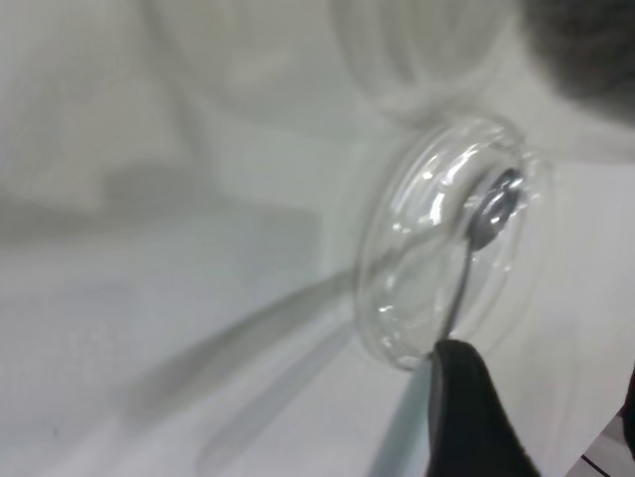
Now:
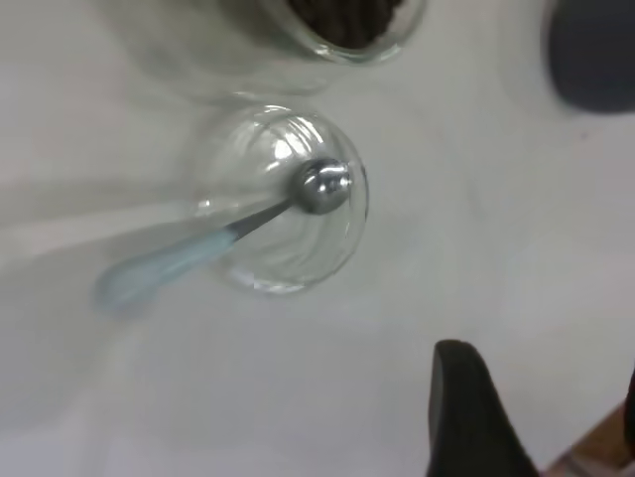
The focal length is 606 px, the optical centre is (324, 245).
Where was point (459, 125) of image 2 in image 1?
[599, 129]
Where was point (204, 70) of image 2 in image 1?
[396, 77]
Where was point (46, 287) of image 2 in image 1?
[181, 402]
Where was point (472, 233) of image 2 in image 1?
[577, 251]
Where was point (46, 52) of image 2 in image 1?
[222, 60]
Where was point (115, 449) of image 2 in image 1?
out of view
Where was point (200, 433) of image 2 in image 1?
out of view
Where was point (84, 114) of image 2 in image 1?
[257, 155]
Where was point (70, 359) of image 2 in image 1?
out of view
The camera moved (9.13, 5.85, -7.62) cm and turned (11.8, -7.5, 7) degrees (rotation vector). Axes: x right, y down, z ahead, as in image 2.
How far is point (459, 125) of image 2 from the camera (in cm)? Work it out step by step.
Match in image 1: (599, 129)
Lens distortion: small
Corrected for the turn = (599, 129) rotated by (-11.8, 7.5, -7) degrees = (683, 213)
Disparity in x = 683 − 459 = 224 px
Pixels from centre = 683 − 324 = 359 px
Depth = (focal length × move right − pixels from centre × move ahead) ÷ disparity = (606 × 9.13 − 359 × (-7.62)) ÷ 224 = (5532.78 − (-2735.58)) ÷ 224 = 8268.36 ÷ 224 = 36.9 cm
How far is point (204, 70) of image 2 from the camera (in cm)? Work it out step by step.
Match in image 1: (396, 77)
Lens distortion: small
Corrected for the turn = (396, 77) rotated by (-11.8, 7.5, -7) degrees = (461, 191)
Disparity in x = 461 − 204 = 257 px
Pixels from centre = 461 − 324 = 137 px
Depth = (focal length × move right − pixels from centre × move ahead) ÷ disparity = (606 × 9.13 − 137 × (-7.62)) ÷ 257 = (5532.78 − (-1043.94)) ÷ 257 = 6576.72 ÷ 257 = 25.6 cm
